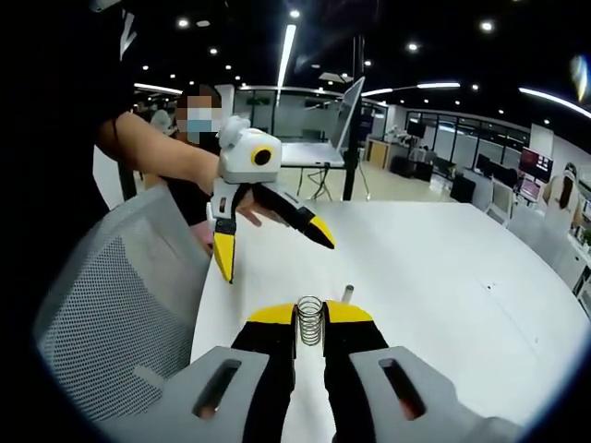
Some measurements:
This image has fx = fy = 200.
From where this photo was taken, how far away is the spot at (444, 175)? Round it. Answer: 4.2 m.
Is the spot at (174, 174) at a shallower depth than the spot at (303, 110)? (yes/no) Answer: Yes.
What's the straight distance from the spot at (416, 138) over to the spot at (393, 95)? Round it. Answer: 1.7 m.
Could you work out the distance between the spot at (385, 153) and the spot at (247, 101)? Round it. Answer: 4.2 m.
